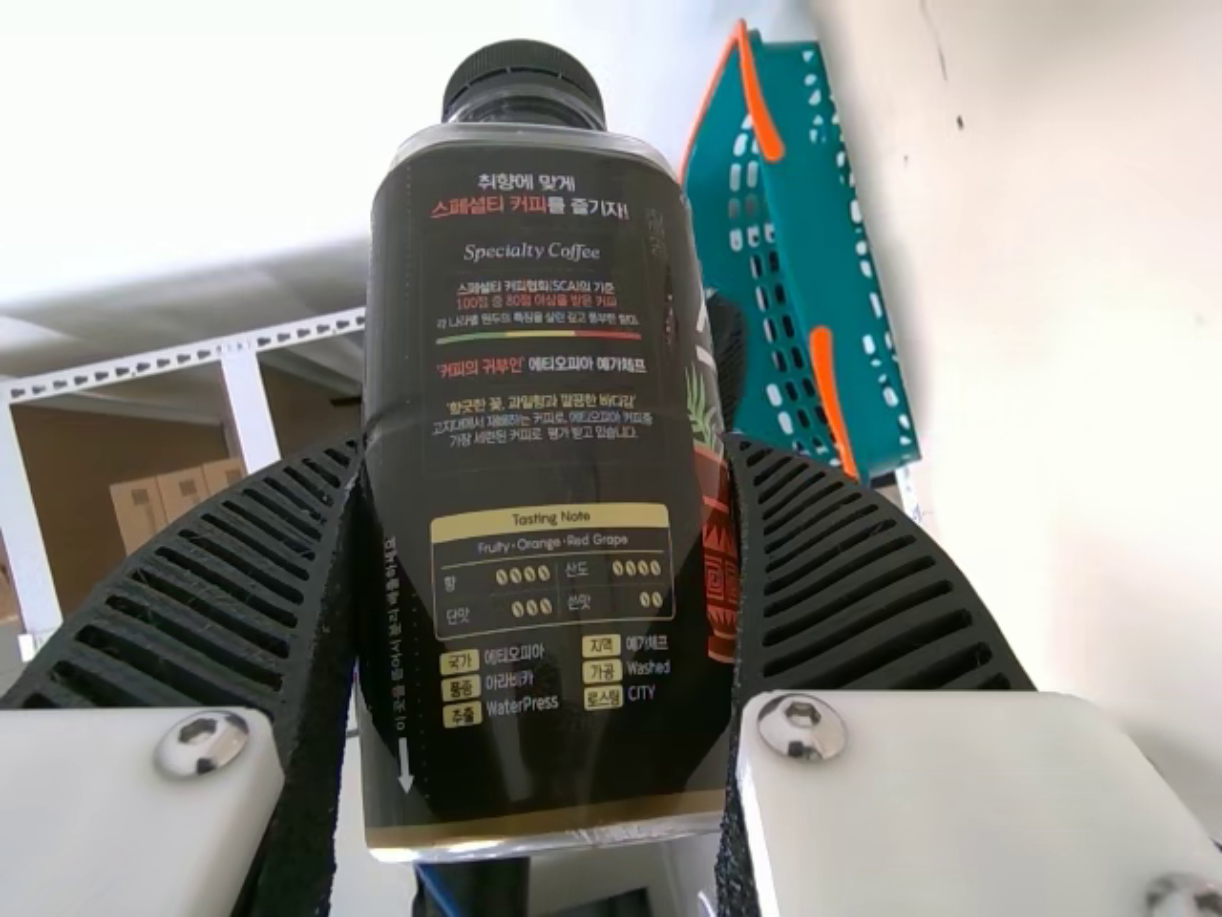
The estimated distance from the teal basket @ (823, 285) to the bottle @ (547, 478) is 480mm.
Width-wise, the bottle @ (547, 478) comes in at 49mm.
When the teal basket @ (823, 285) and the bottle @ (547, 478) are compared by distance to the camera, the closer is the bottle.
